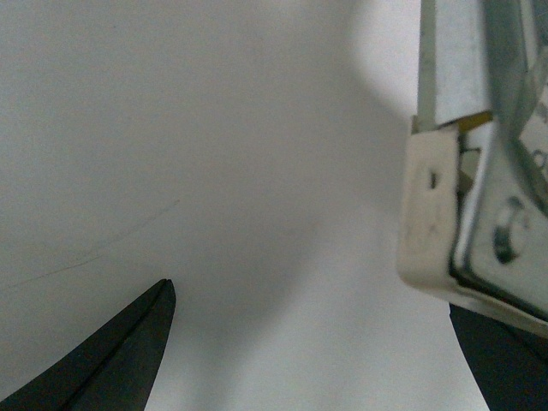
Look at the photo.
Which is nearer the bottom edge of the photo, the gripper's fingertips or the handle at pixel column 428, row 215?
the gripper's fingertips
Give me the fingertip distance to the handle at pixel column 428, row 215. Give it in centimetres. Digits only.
5.3
